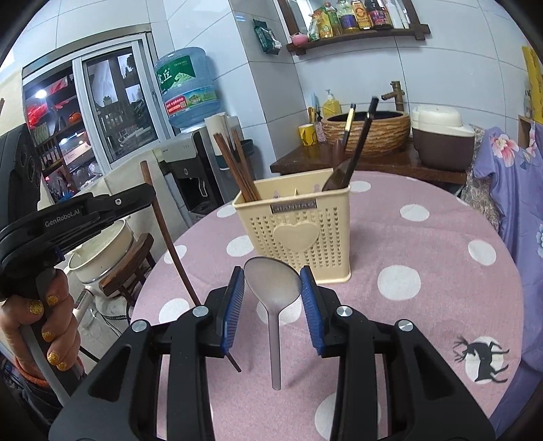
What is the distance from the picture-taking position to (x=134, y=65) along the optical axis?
0.754 meters

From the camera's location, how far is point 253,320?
0.912 ft

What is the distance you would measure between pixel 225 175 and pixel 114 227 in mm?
532

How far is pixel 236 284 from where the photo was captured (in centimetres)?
10.5

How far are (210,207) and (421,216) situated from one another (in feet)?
3.153

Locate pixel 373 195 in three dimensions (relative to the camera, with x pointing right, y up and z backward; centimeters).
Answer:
(25.2, 5.9, -47.4)

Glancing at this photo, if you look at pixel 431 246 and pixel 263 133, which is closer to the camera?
pixel 431 246

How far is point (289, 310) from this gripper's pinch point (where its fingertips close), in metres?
0.176

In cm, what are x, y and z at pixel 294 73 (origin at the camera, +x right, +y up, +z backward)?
(12.5, 81.4, -96.0)

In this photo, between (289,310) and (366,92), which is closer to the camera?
(289,310)

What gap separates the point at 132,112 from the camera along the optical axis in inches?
33.82

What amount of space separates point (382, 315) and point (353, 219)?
231mm

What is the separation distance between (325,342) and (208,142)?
87.2cm

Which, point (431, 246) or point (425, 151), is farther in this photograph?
point (425, 151)

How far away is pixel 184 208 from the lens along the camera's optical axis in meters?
1.112

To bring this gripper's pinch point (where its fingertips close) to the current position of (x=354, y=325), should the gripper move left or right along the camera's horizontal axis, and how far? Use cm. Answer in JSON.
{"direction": "right", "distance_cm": 3.0}

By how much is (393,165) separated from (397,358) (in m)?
0.679

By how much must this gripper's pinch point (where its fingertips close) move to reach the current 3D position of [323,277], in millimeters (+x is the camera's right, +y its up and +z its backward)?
(76, -51, -170)

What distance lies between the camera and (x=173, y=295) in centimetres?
35.6

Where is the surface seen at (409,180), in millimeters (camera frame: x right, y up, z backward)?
(381, 106, -485)

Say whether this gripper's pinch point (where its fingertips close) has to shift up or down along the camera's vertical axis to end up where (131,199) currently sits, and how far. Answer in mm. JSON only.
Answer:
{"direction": "up", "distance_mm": 52}

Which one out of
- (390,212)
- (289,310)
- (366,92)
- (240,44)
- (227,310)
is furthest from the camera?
(366,92)

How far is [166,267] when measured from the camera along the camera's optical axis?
1.446ft

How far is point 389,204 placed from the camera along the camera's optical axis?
423 millimetres

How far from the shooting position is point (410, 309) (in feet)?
0.702

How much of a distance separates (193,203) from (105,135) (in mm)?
648

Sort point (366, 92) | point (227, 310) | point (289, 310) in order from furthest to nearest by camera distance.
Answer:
point (366, 92) > point (289, 310) > point (227, 310)
